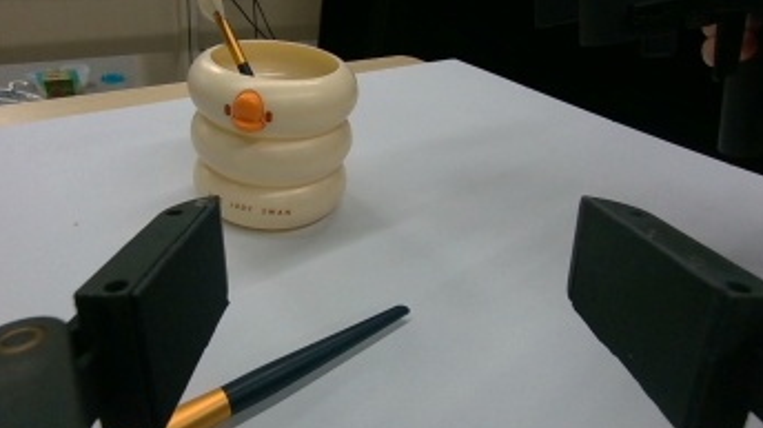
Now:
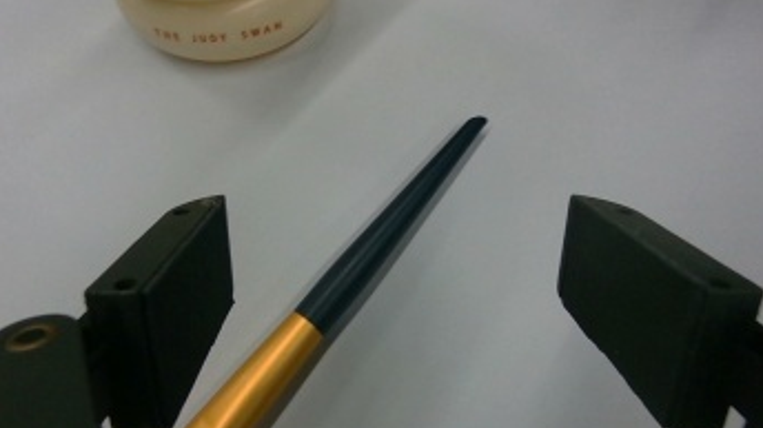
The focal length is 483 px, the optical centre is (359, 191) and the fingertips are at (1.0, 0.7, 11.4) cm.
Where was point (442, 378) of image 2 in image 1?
out of view
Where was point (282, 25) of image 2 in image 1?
[291, 213]
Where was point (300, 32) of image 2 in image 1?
[303, 222]
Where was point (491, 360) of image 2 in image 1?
out of view
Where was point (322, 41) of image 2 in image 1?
[318, 233]
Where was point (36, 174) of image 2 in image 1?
[88, 258]
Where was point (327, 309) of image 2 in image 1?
[246, 392]
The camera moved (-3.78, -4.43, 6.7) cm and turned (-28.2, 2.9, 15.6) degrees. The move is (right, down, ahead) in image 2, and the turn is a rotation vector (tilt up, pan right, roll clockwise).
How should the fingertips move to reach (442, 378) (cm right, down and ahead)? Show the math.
Match in image 1: out of view, so can't triangulate
Depth by eye ≈ 14.5 cm
Right of the camera = (x - centre x) · depth / focal length = (442 - 359) · 14.5 / 483 = 2.5 cm
Down from the camera = (y - centre y) · depth / focal length = (378 - 191) · 14.5 / 483 = 5.6 cm
From the fingertips = (right, down, depth) - fingertips = (2.5, 5.6, 14.5) - (1.0, 0.7, 11.4) = (1.5, 4.9, 3.1) cm
Between the fingers? no
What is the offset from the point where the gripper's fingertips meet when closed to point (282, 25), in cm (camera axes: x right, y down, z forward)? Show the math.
Match in image 1: (291, 213)
Lens distortion: small
With the camera's turn undone = (291, 213) rotated by (28.2, -2.9, -15.6) degrees = (232, -14)
Disparity in x = 232 - 282 = -50 px
Pixels from centre = 232 - 359 = -127 px
Depth = (focal length · move right - pixels from centre · move ahead) / disparity = (483 · (-3.78) - (-127) · 6.7) / (-50) = (-1825.74 - (-850.9)) / (-50) = -974.84 / (-50) = 19.5 cm
Right of the camera = (x - centre x) · depth / focal length = (282 - 359) · 19.5 / 483 = -3.1 cm
Down from the camera = (y - centre y) · depth / focal length = (25 - 191) · 19.5 / 483 = -6.7 cm
From the fingertips = (right, down, depth) - fingertips = (-3.1, -6.7, 19.5) - (1.0, 0.7, 11.4) = (-4.1, -7.4, 8.1) cm
Between the fingers? no
